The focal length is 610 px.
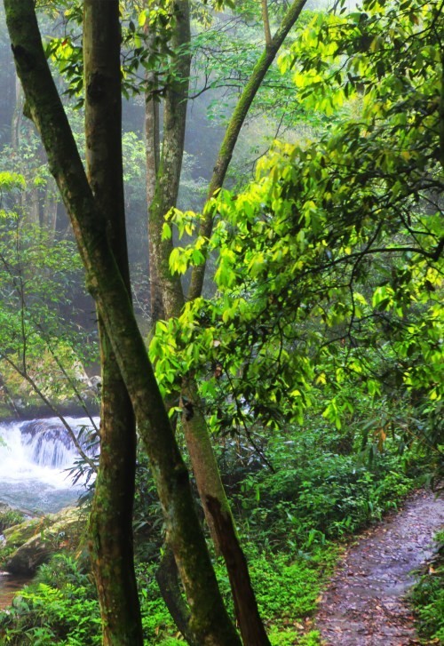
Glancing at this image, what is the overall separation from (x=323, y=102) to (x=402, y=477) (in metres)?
7.10

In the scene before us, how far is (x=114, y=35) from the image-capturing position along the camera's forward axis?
9.04ft

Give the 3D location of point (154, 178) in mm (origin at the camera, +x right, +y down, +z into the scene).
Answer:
(-726, -1548, 6547)

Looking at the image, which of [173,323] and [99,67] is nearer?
[99,67]

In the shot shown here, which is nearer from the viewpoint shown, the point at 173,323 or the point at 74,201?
the point at 74,201

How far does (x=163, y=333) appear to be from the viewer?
3428 mm

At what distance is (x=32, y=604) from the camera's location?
6781mm

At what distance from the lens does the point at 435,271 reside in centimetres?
412

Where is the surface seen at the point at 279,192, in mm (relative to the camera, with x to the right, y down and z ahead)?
(290, -660, 3096)

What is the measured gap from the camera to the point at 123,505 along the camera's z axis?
2691 mm

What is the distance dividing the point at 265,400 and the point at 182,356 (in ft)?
1.71

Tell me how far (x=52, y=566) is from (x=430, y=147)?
7.16 metres

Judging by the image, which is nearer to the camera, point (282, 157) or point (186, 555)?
point (186, 555)

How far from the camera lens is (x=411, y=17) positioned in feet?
11.6

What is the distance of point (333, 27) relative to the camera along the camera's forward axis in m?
3.81

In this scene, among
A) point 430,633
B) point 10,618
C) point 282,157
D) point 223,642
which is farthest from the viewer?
point 10,618

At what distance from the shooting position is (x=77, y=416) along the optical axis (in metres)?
19.2

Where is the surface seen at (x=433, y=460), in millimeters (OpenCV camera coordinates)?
(1863, 1211, 5387)

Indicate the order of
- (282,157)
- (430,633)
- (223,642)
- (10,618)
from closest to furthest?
1. (223,642)
2. (282,157)
3. (430,633)
4. (10,618)

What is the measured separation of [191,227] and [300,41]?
1423 mm

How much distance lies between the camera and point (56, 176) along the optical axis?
2684mm

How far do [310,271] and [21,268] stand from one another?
8.22 metres

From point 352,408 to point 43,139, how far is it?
2.50m
